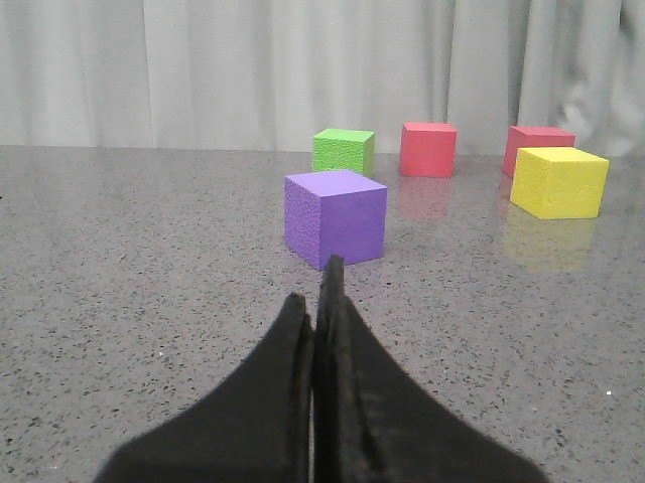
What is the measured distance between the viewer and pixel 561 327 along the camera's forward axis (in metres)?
0.309

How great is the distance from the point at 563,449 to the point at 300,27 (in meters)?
0.630

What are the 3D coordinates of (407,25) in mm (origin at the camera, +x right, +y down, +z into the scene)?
(120, -276, 707)

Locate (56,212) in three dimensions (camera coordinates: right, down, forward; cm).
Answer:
(-25.6, -0.6, 47.8)

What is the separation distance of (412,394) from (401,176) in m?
0.577

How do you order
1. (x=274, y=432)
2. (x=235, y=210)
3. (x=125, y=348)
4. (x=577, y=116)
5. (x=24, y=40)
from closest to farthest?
1. (x=274, y=432)
2. (x=125, y=348)
3. (x=235, y=210)
4. (x=24, y=40)
5. (x=577, y=116)

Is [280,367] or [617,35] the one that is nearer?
[280,367]

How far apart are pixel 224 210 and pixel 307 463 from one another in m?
0.426

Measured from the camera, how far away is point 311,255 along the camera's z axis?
0.379m

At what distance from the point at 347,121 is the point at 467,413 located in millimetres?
570

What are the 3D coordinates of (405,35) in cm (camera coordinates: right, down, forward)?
(11.8, -26.3, 71.1)

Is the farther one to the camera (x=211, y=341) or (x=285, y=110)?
(x=285, y=110)

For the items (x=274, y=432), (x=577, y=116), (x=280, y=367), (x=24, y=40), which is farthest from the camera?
(x=577, y=116)

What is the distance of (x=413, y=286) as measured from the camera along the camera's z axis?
1.166 feet

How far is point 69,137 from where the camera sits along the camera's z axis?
74.7cm

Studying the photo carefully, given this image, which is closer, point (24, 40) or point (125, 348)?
point (125, 348)

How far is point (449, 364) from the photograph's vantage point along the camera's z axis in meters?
0.272

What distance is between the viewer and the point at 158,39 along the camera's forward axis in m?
0.701

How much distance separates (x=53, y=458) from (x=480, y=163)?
2.086 feet

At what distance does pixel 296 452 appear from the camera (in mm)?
61

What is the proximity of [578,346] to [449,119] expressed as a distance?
0.508 meters

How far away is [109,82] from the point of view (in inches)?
28.35

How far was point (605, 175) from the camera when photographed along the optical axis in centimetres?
48.8
